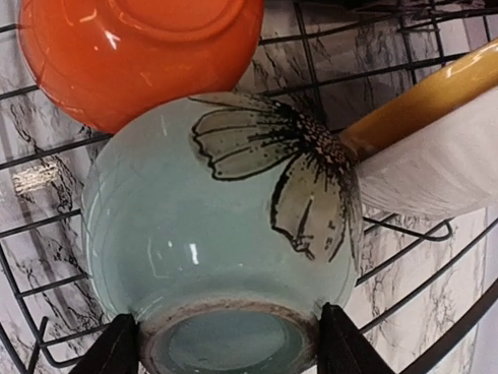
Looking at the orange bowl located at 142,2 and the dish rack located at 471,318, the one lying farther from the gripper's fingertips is the dish rack.
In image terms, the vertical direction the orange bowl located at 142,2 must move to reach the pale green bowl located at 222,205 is down.
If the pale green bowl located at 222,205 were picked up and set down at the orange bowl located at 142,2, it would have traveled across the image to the left.
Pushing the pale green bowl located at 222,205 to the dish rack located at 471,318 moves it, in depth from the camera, farther
